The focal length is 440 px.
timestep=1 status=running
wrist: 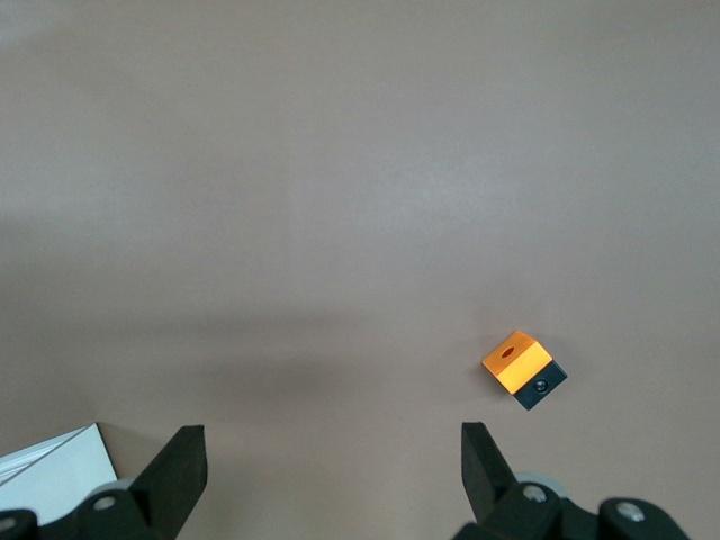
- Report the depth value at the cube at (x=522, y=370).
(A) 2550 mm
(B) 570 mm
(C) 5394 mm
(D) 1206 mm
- (B)
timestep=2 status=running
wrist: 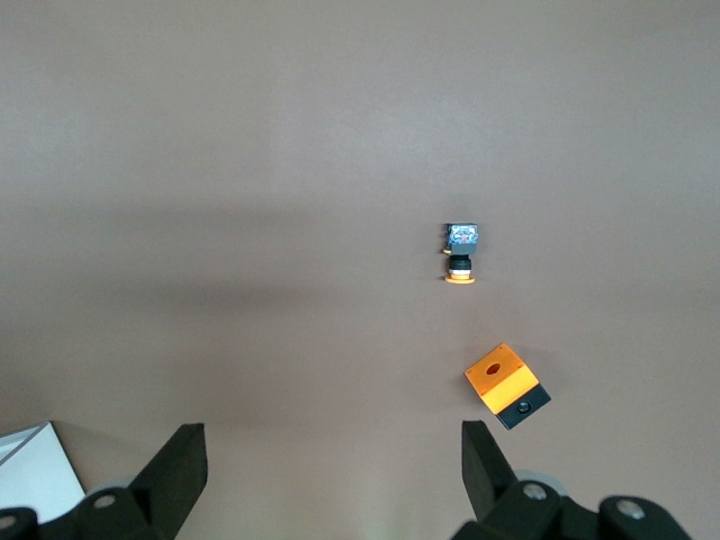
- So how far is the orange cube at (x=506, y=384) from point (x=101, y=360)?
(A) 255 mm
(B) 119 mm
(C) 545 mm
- (C)
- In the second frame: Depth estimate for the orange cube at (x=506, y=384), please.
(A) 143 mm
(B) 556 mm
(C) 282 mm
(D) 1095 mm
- (B)
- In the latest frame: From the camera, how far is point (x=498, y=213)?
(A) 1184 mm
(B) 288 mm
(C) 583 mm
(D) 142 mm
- (C)
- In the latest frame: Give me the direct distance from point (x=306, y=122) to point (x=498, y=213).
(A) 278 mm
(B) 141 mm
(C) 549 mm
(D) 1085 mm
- (A)
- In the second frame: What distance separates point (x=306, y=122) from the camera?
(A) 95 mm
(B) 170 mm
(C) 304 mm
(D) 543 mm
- (D)
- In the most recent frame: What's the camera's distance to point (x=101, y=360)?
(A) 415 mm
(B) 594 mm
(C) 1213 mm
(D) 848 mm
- (B)
